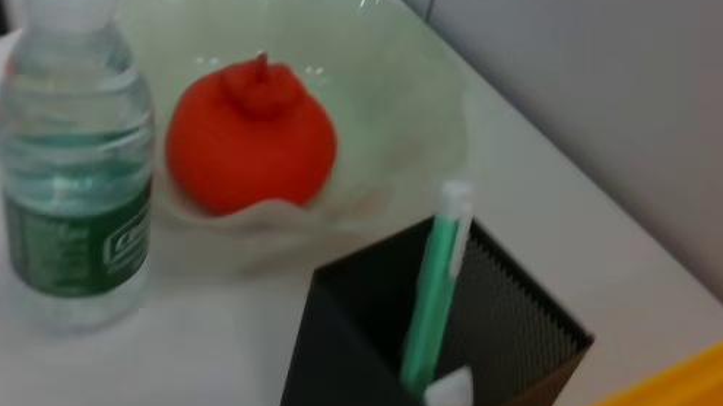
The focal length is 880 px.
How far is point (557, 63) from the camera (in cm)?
54.1
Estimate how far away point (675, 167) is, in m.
0.49
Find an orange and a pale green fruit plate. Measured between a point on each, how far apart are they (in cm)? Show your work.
Orange: at (250, 143), depth: about 43.6 cm
Pale green fruit plate: at (421, 91), depth: about 51.1 cm
Gap in the image plane: about 9.5 cm
Depth gap = 51.1 - 43.6 = 7.5 cm
Straight-line distance = sqrt(gap in the image plane^2 + depth gap^2) = sqrt(9.5^2 + 7.5^2) = 12.1 cm
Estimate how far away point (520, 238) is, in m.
0.49
